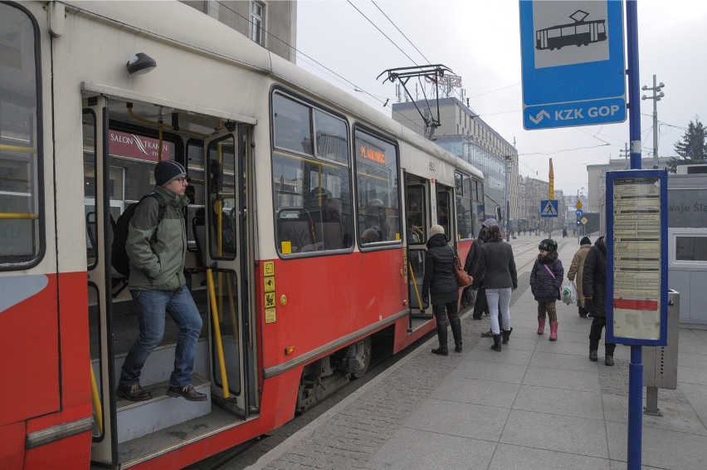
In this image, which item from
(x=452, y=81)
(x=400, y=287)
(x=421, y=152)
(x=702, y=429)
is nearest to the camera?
(x=702, y=429)

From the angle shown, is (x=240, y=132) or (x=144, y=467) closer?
(x=144, y=467)

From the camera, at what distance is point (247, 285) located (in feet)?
12.3

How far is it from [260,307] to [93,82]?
1.80m

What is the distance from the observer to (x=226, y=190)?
397cm

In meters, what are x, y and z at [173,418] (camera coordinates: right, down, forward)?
(-1.24, 1.26, 3.55)

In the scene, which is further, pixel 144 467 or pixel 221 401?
pixel 221 401

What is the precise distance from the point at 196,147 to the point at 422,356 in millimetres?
3933

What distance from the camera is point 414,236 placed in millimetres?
8281

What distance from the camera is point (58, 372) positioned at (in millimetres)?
2588

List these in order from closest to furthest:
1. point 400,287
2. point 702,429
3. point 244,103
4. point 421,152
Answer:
point 244,103
point 702,429
point 400,287
point 421,152

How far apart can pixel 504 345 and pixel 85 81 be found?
21.2 ft

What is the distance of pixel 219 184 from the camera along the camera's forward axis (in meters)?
4.05

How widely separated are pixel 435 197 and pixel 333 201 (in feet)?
12.2

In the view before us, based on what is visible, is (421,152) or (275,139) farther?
(421,152)

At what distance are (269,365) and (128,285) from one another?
44.5 inches

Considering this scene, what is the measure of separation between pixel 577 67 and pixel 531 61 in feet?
1.20

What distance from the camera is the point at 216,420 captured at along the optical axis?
372cm

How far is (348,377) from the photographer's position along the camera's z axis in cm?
573

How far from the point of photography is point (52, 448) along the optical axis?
256 cm

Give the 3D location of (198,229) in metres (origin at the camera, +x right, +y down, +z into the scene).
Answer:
(-1.35, -0.05, 4.48)

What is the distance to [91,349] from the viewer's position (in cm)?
352

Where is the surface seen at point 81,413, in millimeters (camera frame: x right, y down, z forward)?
(-1420, 930, 2688)
